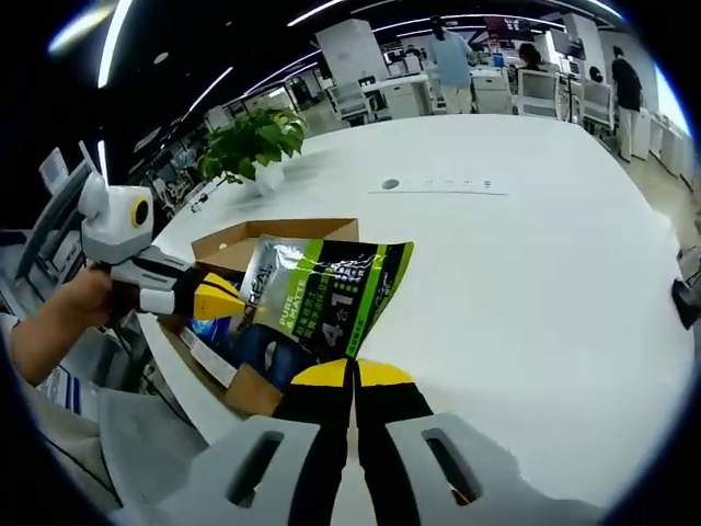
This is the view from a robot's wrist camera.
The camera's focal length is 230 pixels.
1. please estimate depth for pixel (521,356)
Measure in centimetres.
around 18.2 cm
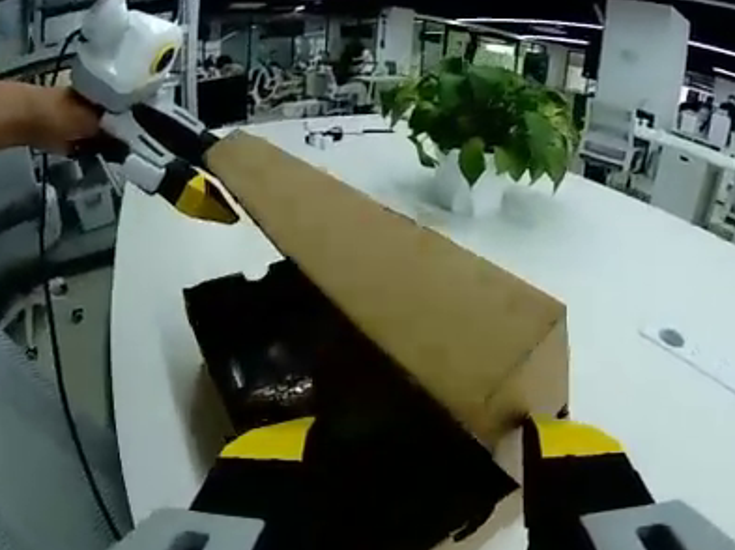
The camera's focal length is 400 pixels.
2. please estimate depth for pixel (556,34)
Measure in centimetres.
around 473.2 cm
